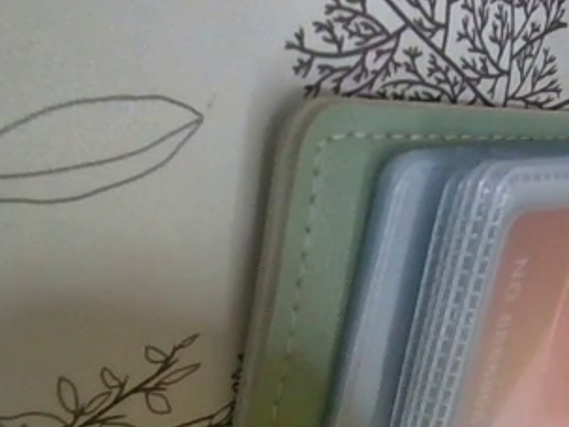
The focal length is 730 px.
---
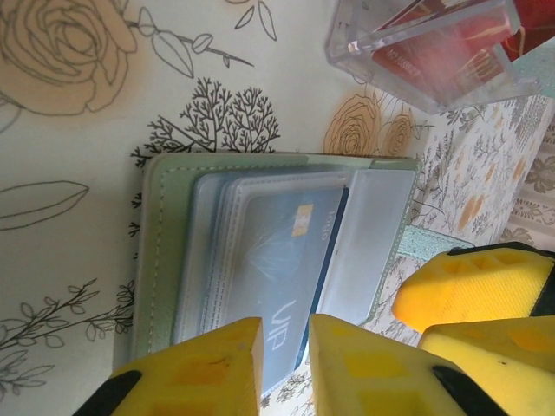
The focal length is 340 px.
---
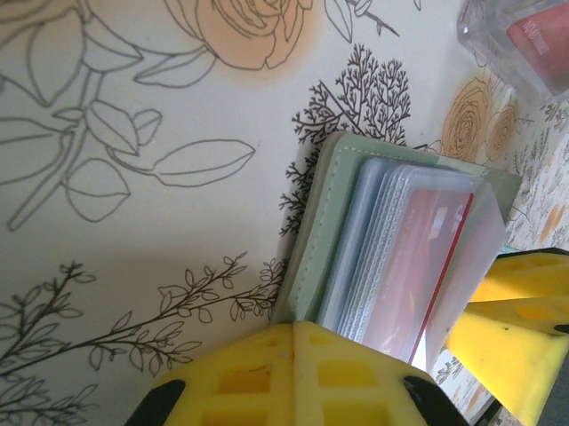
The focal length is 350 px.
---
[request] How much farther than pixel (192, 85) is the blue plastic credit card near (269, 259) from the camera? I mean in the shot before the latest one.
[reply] Approximately 2.6 cm.
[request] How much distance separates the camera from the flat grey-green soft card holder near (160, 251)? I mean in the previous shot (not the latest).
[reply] It's about 8.4 cm away.
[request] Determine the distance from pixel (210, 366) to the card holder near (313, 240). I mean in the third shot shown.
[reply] About 3.6 cm, straight-line.
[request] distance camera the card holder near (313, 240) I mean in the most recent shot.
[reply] About 8.4 cm from the camera.
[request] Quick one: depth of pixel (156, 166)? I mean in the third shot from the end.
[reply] Maybe 6.8 cm.
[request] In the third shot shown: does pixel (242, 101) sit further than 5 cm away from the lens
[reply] yes
